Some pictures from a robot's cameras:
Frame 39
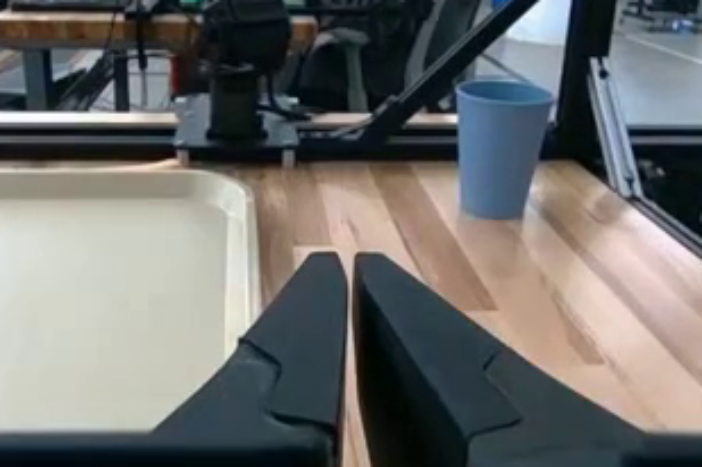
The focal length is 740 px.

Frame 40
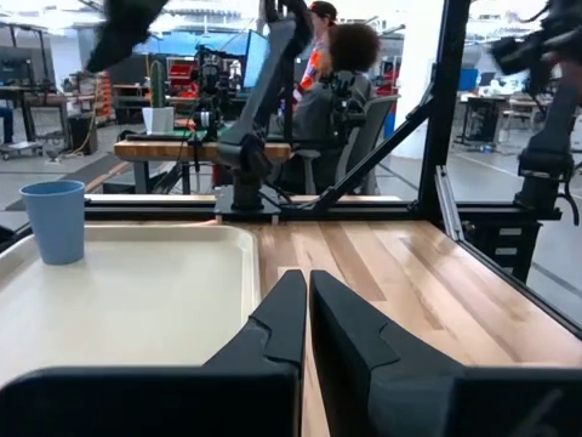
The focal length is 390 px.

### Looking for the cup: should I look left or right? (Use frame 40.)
Left.

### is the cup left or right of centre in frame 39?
Right.

